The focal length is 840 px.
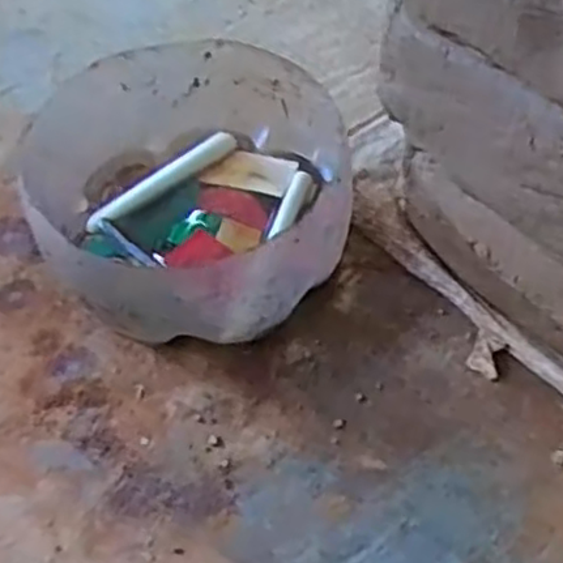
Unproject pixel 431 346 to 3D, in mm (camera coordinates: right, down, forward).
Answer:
(119, 52, 659)

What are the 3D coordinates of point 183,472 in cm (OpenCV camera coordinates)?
(-7.0, 13.8, 60.9)

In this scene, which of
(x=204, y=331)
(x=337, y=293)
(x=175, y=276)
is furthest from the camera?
(x=337, y=293)

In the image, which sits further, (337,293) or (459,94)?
(337,293)

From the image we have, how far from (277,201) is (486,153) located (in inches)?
9.15

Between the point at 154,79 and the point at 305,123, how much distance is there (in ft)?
0.414

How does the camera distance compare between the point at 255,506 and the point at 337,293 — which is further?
the point at 337,293

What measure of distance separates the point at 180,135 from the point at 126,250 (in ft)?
0.398

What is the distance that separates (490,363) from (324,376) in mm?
130

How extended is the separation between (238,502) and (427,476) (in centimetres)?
13.7

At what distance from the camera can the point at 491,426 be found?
0.612 meters

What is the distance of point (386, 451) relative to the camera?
0.609 metres

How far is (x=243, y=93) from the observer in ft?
2.389

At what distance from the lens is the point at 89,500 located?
1.966 feet

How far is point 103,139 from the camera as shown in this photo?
72.1cm

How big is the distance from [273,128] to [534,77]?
1.032 feet

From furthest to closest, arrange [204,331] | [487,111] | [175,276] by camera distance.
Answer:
[204,331] > [175,276] > [487,111]

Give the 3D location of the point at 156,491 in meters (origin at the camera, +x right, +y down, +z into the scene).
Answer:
(-0.089, 0.150, 0.601)

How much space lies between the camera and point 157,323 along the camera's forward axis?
2.028ft

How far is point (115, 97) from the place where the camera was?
71.0 centimetres

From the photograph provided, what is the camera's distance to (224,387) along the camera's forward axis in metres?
0.648

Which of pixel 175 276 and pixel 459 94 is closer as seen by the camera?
pixel 459 94

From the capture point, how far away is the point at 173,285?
57.1 cm
